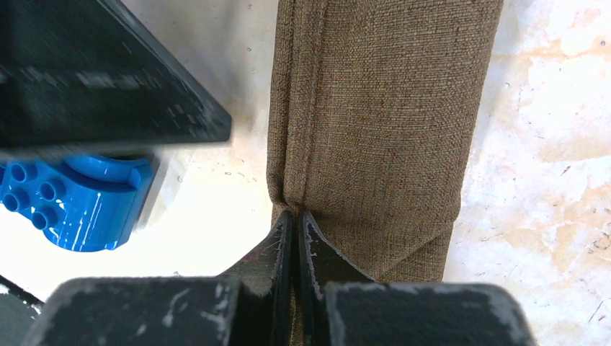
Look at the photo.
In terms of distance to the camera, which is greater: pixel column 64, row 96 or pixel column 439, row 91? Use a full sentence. Of pixel column 64, row 96 and pixel column 439, row 91, the one farther from the camera is pixel column 439, row 91.
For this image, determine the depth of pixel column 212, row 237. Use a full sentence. The picture puts pixel column 212, row 237 at a depth of 6.7 in.
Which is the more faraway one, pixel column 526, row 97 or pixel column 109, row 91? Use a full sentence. Of pixel column 526, row 97 and pixel column 109, row 91, the camera is farther from pixel column 526, row 97.
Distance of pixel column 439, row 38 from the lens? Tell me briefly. The depth of pixel column 439, row 38 is 4.6 in.
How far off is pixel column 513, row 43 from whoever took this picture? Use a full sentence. Pixel column 513, row 43 has a depth from the camera of 4.8 in.
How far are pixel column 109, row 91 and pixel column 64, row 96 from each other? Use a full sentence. In the real scene, pixel column 109, row 91 and pixel column 64, row 96 are separated by 0.5 in, point to point.
